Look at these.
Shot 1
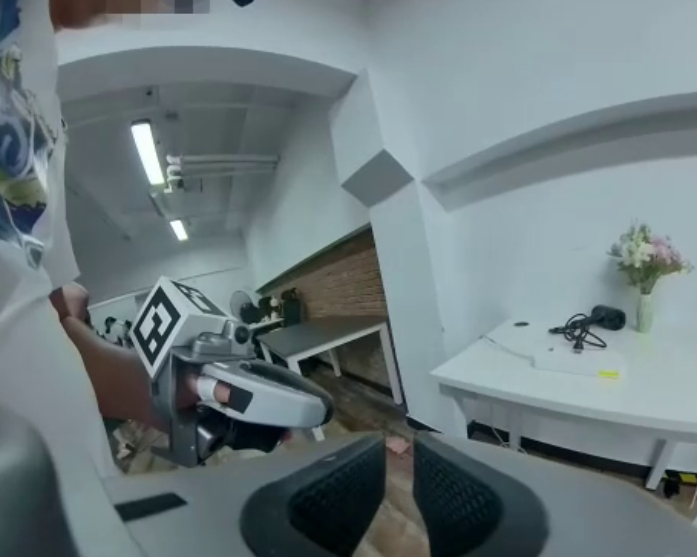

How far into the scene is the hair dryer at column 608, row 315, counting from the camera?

roughly 0.46 m

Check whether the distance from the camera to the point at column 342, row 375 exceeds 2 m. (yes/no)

yes

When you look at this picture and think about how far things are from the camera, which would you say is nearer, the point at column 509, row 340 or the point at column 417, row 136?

the point at column 509, row 340

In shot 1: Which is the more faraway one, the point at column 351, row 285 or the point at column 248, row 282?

the point at column 248, row 282

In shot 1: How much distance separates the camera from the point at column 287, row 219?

roughly 3.13 m

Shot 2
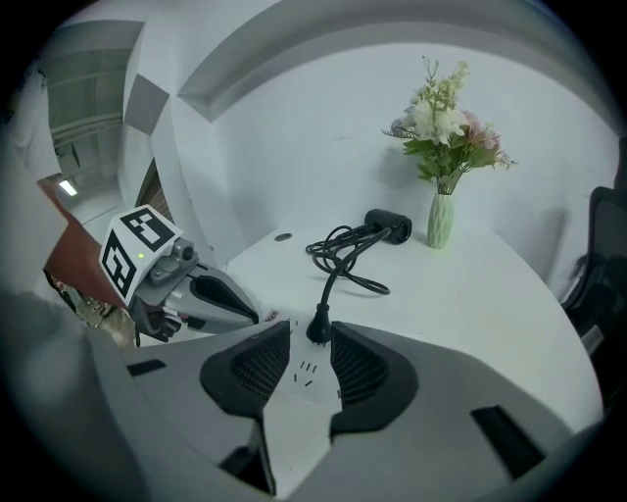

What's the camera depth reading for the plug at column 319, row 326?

roughly 0.14 m

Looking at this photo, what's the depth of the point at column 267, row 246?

roughly 0.49 m

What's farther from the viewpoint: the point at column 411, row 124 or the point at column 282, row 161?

the point at column 282, row 161

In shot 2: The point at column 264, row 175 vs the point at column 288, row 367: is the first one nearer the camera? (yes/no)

no

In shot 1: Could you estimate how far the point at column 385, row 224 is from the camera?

roughly 1.37 m

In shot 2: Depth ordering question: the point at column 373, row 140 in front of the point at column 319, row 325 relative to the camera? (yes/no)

no

